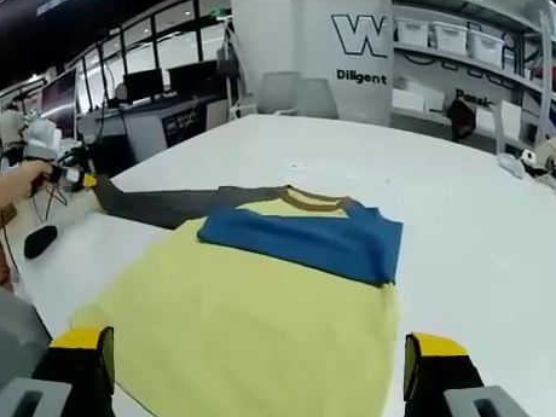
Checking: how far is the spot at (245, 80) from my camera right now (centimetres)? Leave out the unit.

242.3

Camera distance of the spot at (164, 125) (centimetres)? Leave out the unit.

203.7

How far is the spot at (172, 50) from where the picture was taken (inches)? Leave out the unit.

130.6

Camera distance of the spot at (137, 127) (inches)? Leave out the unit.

81.7

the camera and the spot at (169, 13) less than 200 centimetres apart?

No

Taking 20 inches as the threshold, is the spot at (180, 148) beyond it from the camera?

Yes

